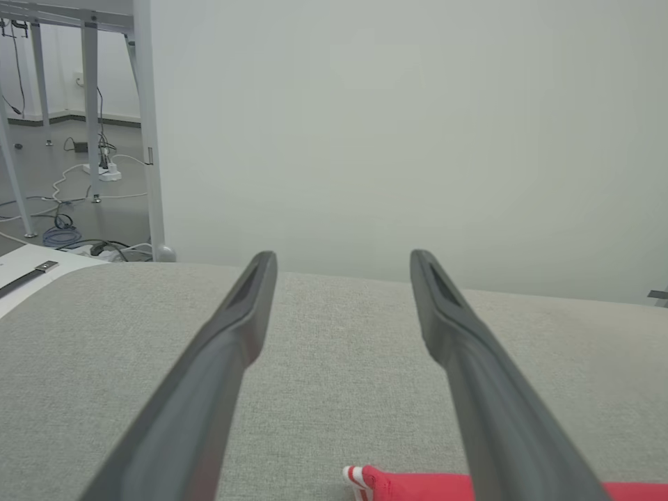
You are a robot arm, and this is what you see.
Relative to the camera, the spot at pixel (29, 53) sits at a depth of 194.6cm.
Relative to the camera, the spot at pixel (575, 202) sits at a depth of 68.7cm.
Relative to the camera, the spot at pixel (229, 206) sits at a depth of 69.2cm.
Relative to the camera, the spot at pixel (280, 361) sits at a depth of 34.0cm.
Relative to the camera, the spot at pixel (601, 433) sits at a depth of 31.7cm.
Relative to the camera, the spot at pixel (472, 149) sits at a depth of 63.6cm.
